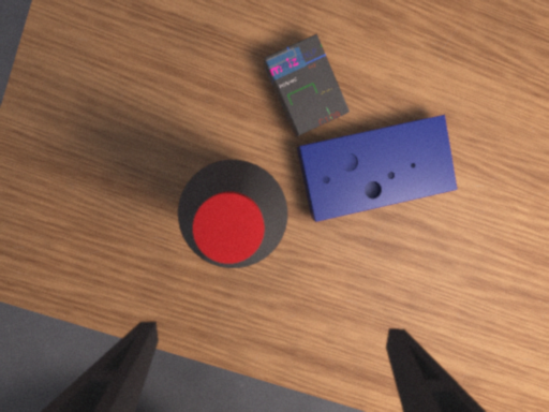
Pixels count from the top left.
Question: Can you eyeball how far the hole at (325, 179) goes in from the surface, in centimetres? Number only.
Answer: 0.3

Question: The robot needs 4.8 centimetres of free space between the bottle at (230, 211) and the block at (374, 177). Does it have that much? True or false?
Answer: false

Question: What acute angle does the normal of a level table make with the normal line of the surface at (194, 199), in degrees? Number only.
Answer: 62

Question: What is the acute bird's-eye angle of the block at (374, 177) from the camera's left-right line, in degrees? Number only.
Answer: 12

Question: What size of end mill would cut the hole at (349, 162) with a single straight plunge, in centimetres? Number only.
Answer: 1.4

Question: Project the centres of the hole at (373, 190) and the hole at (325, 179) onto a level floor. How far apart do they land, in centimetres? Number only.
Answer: 3.9

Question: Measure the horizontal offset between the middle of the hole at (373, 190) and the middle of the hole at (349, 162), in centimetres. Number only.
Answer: 2.9

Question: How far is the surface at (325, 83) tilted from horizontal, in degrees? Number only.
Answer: 0

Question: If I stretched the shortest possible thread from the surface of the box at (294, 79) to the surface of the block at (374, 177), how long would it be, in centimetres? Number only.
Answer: 0.8

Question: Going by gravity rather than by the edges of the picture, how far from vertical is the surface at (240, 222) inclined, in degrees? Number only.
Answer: 90

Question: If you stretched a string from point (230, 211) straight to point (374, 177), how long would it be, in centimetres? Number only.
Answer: 17.9

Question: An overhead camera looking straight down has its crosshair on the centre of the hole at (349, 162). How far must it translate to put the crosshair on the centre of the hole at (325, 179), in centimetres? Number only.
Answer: 2.3

